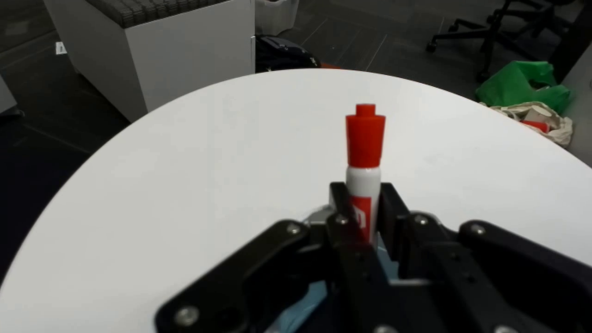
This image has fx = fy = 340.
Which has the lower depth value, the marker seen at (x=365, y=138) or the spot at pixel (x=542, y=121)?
marker seen at (x=365, y=138)

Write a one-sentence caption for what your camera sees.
A black robotic gripper holds a red-capped marker upright over a round white table.

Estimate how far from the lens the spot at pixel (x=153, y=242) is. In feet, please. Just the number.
0.9

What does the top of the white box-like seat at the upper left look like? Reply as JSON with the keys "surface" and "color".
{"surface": "patterned", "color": "dark"}

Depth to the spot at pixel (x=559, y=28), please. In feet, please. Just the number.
6.7

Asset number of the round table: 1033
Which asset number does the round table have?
1033

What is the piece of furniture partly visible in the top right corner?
A black office chair

